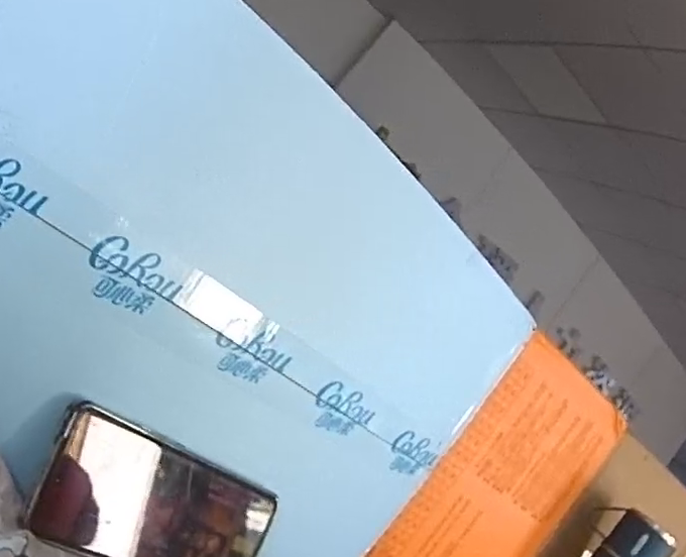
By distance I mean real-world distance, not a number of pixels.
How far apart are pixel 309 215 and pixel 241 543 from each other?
0.658ft

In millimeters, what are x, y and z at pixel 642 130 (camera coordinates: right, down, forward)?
(1467, -785, 3511)

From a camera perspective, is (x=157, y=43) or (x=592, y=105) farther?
(x=592, y=105)

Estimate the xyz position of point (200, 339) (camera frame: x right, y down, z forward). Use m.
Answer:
(-0.076, 0.031, 0.396)

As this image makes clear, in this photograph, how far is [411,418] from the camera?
0.52 m

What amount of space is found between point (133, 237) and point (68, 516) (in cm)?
14.5

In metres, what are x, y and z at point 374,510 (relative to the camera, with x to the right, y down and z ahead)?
(0.024, 0.167, 0.529)

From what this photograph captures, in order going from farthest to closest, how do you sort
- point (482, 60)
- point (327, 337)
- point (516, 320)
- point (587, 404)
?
point (482, 60) > point (587, 404) > point (516, 320) > point (327, 337)

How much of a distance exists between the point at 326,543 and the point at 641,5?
2.78 m

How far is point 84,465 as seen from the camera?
0.36 meters

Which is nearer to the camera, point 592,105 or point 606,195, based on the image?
point 592,105

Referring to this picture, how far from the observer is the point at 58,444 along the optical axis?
0.35m

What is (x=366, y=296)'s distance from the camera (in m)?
0.46

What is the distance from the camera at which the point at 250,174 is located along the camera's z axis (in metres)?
0.38

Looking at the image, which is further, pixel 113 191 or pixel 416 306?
pixel 416 306

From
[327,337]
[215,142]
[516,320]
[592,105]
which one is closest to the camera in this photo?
[215,142]

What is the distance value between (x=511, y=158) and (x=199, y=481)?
470.2 cm

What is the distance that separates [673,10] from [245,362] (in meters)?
2.73

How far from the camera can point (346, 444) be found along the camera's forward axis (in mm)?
486

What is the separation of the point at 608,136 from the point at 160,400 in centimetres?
382.7

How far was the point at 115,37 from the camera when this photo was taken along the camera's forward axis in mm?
319

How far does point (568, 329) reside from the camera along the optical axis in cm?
541.8

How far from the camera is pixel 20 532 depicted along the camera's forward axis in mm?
315
